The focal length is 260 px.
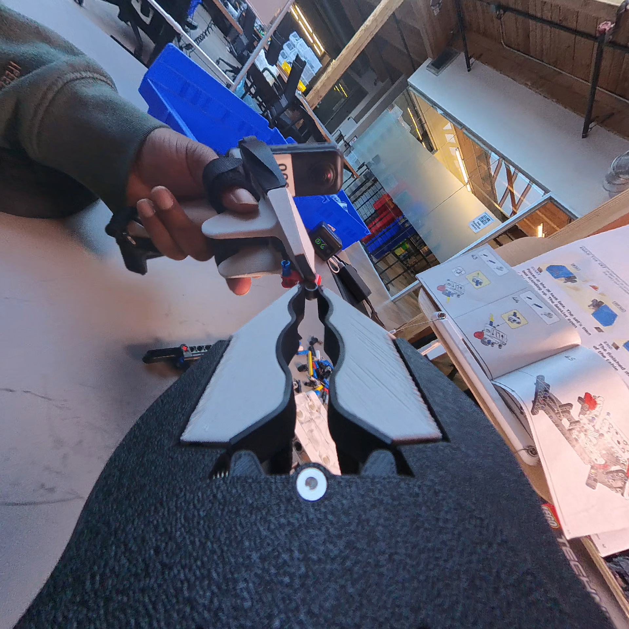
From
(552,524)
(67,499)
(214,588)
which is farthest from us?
(552,524)

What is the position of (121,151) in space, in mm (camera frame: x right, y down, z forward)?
(-136, -115, 186)

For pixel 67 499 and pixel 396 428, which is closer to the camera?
pixel 396 428

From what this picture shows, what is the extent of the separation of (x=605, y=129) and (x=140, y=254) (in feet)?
16.91

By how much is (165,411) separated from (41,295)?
0.18 metres

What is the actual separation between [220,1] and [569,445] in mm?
3231

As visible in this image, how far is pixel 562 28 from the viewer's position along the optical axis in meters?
3.12

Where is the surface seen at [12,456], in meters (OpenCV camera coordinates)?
(-0.149, 0.070, 0.130)

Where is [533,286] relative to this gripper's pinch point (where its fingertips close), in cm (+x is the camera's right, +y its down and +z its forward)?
(32.6, -2.8, 24.0)

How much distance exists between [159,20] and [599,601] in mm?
3798

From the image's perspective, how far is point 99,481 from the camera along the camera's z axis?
6.1 centimetres

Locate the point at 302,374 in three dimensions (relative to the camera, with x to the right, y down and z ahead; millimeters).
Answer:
(-15, 78, 341)

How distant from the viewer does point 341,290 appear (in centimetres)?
63.9

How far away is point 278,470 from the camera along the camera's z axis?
185 millimetres

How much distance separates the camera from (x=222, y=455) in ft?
0.20

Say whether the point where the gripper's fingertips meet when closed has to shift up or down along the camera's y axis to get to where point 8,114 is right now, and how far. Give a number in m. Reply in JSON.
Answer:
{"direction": "up", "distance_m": 0.117}

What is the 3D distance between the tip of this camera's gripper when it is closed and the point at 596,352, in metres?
0.41

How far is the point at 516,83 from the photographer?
12.931 ft

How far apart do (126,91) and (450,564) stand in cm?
61.1

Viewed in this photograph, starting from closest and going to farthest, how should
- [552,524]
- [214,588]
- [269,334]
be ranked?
1. [214,588]
2. [269,334]
3. [552,524]

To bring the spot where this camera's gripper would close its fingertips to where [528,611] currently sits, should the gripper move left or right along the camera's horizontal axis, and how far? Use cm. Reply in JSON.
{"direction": "right", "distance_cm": 3.1}

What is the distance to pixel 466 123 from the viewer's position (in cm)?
427.6

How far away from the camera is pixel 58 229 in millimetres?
209

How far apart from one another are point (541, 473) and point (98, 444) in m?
0.43

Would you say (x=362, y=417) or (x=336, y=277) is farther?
(x=336, y=277)

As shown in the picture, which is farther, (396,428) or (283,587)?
(396,428)

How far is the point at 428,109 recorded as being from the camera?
16.246 ft
